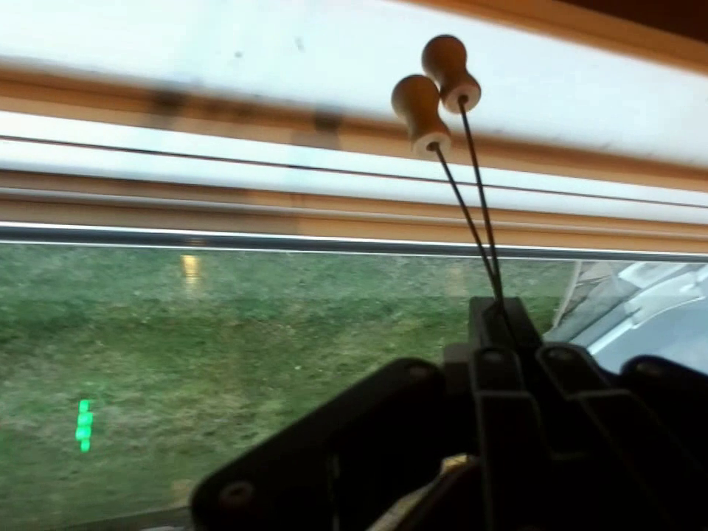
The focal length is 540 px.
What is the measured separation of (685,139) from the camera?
40.4 centimetres

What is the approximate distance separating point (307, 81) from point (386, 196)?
0.121 meters

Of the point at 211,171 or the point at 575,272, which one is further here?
the point at 575,272

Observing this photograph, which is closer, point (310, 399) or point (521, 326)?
point (521, 326)

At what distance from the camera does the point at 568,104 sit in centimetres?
35.4

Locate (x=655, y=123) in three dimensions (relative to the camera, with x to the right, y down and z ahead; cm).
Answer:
(22.3, -10.5, 38.4)

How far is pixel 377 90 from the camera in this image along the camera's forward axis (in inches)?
12.70

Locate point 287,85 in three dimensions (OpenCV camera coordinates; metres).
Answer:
(-0.037, -0.101, 0.311)

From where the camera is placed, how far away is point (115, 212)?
35.1 centimetres

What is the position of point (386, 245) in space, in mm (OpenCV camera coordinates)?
(27, -16, 446)

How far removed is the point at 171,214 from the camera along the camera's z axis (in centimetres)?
36.3

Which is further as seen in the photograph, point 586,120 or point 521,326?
point 586,120

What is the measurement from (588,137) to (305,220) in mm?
217

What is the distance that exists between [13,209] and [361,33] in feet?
0.730

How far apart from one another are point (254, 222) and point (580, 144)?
245 mm

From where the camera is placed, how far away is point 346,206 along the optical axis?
0.408 metres

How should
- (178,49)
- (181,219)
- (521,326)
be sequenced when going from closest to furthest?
1. (521,326)
2. (178,49)
3. (181,219)

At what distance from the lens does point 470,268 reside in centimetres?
52.0

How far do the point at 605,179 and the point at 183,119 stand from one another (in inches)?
12.72

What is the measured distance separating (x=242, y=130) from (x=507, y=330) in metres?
0.243

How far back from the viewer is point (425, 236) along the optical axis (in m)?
0.448

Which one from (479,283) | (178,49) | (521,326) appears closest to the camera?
(521,326)

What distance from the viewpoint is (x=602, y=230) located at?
19.68 inches
